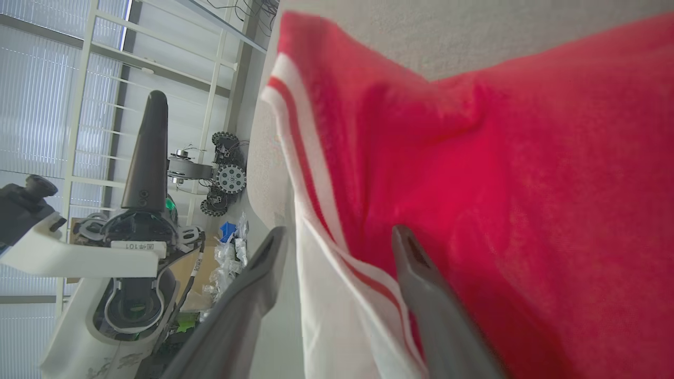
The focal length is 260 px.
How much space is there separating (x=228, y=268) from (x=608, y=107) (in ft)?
5.957

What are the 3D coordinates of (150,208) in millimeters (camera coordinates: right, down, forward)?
(-126, -1, 173)

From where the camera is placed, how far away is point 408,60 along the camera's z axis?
13.8 cm

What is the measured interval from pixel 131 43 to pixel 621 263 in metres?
2.479

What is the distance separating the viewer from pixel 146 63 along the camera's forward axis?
1768mm

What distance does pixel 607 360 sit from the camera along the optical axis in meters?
0.069

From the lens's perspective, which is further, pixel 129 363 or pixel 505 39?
pixel 129 363

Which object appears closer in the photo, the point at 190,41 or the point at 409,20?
the point at 409,20

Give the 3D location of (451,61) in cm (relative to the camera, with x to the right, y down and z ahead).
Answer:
(5.1, -6.7, 11.6)

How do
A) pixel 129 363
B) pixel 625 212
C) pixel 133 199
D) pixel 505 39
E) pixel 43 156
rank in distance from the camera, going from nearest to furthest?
pixel 625 212 < pixel 505 39 < pixel 133 199 < pixel 129 363 < pixel 43 156

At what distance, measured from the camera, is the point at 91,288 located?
0.575ft

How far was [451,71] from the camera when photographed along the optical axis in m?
0.115

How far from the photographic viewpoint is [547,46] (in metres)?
0.084

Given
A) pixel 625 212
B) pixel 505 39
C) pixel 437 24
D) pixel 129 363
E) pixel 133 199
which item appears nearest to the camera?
pixel 625 212

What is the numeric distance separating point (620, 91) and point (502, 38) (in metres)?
0.047

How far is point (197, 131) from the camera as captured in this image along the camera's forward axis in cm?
203.8

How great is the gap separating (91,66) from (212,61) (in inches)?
29.76

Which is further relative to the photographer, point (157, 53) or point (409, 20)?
point (157, 53)

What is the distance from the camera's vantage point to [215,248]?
6.156 feet

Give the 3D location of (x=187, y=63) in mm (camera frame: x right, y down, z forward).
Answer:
(-1104, -1079, 1879)

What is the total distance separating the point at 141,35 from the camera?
1.711m

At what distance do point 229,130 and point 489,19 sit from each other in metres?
2.295

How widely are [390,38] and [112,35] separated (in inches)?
92.25
